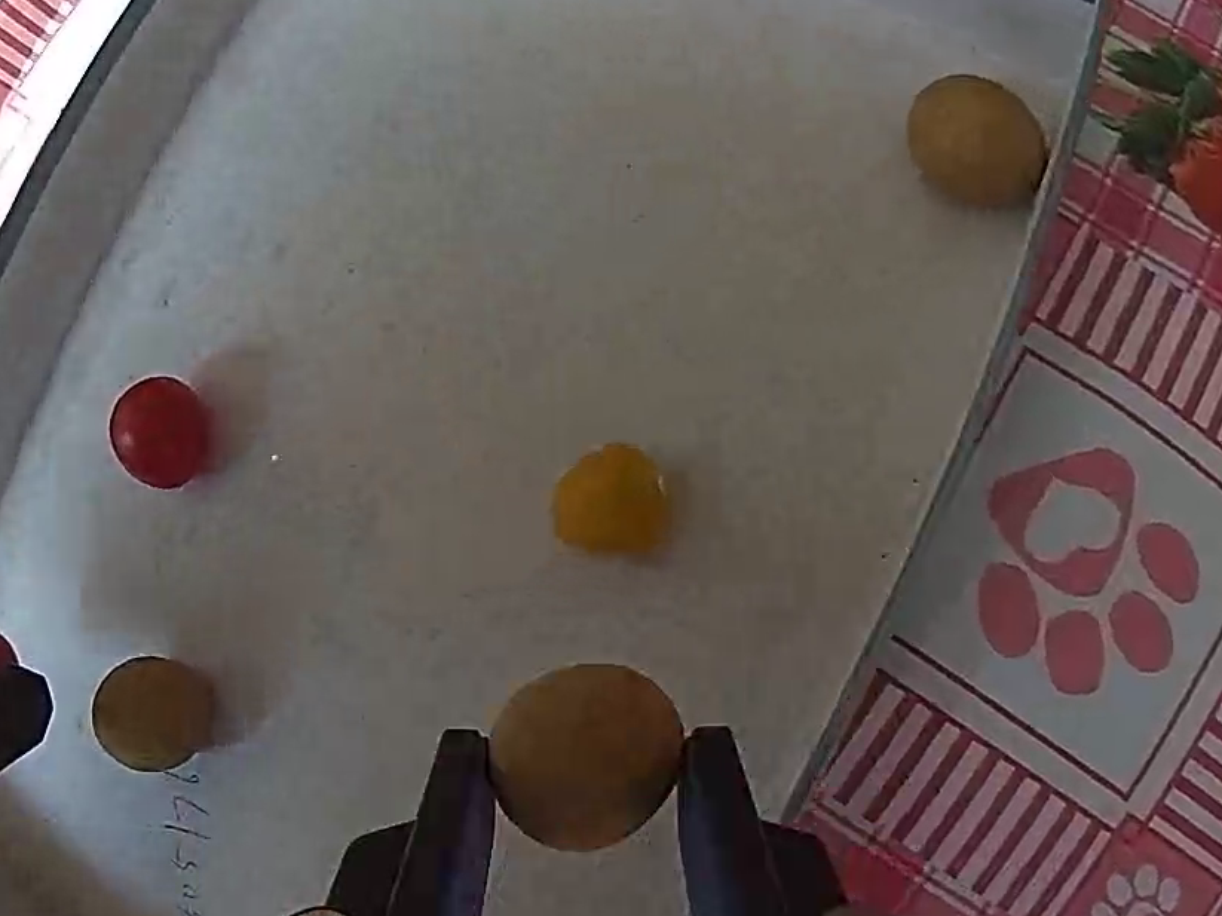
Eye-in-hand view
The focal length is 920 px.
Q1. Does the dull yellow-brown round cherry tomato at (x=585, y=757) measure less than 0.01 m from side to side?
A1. Nope.

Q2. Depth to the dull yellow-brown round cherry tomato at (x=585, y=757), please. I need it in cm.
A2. 11.1 cm.

